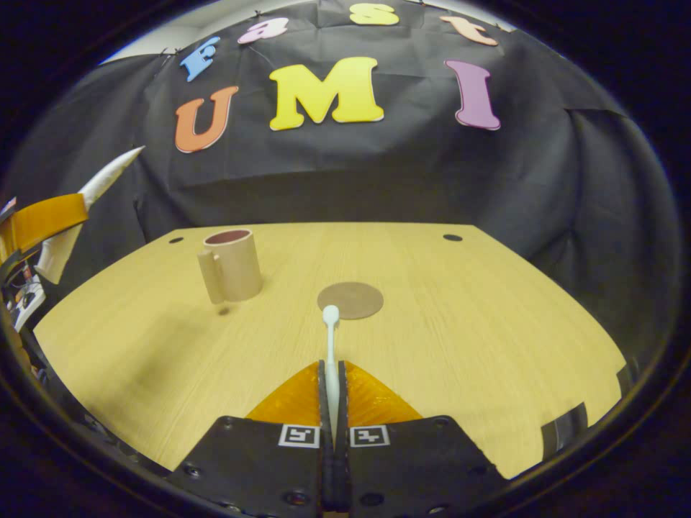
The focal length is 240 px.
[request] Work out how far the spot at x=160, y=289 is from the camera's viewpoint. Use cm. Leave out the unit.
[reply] 32.9
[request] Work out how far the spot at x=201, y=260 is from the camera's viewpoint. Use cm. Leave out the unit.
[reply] 22.8
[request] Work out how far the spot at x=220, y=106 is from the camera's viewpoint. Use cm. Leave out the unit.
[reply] 57.9
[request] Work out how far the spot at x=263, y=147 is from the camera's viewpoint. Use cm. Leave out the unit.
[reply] 63.3
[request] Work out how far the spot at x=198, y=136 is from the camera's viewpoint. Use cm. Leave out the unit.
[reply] 63.2
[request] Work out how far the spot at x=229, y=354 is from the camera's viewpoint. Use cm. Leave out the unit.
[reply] 20.6
